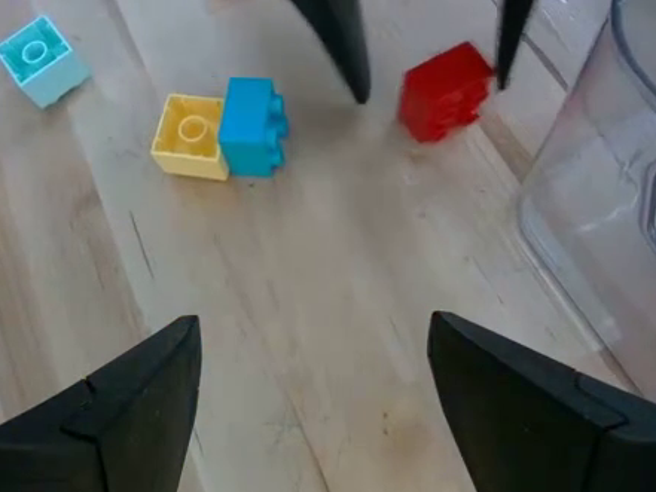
In the camera's view, which way would the blue block at column 250, row 125 need to slide to line up with the pale teal block at column 40, row 60: right or left? -> Left.
Suppose a robot drags the yellow block at column 188, row 136 a little to the right. Relative to the image, is that toward the centre or away from the centre? -> Toward the centre.
Sorting detections by x descending, would the pale teal block at column 40, row 60 come after or before an object sitting exactly at the image centre? -> After.
Would shoving the yellow block at column 188, row 136 rightward bring it closer to the middle of the picture? -> Yes.
